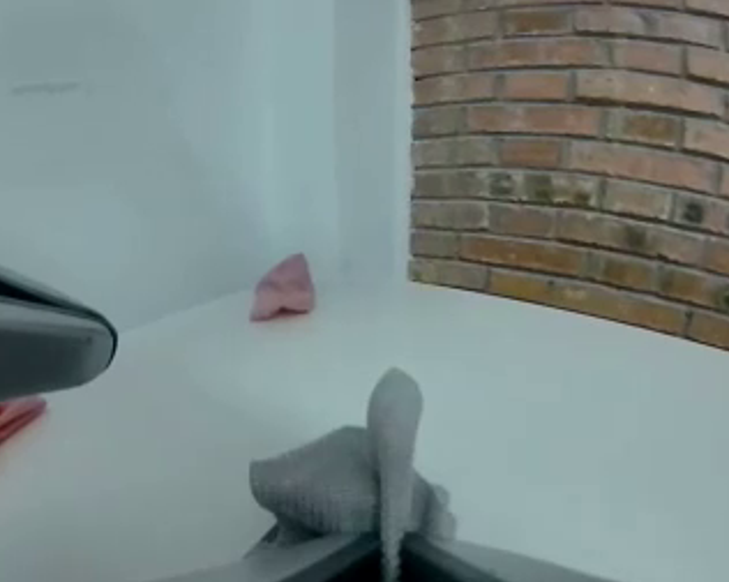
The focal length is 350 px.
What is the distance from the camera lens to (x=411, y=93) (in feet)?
2.174

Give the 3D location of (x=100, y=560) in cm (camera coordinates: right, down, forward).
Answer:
(-12.4, 11.3, 10.6)

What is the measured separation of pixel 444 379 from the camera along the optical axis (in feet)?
0.822

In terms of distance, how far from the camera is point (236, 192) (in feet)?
1.930

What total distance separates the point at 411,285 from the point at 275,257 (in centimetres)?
29.9

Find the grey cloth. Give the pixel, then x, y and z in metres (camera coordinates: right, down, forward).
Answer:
(331,481), at (-0.012, 0.065, 0.107)

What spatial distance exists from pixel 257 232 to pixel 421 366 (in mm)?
468

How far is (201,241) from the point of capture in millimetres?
548

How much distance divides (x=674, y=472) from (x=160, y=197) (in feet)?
2.091

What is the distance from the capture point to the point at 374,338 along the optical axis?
0.329m

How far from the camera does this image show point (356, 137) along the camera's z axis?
591mm

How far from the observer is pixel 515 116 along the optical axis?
0.562m

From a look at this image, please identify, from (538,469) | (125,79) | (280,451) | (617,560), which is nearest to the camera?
(617,560)

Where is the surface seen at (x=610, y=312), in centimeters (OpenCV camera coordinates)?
(42.5, 2.3, 52.4)

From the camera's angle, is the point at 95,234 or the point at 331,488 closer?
the point at 331,488

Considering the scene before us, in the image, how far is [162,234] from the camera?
493mm

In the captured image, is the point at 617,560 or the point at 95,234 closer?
the point at 617,560

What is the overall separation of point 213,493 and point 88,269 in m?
0.415
